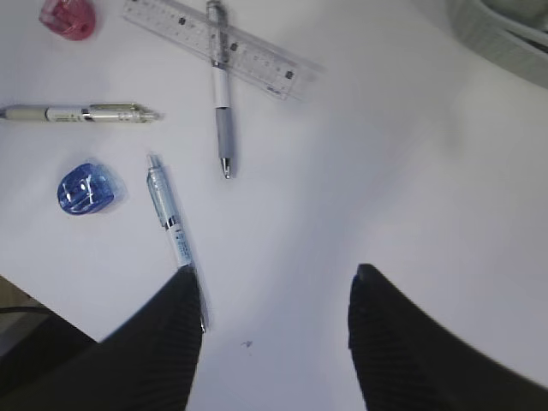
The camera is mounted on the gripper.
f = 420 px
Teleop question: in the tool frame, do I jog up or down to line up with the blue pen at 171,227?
down
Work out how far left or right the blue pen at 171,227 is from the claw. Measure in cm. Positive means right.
-7.7
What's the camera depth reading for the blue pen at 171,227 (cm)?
33.7
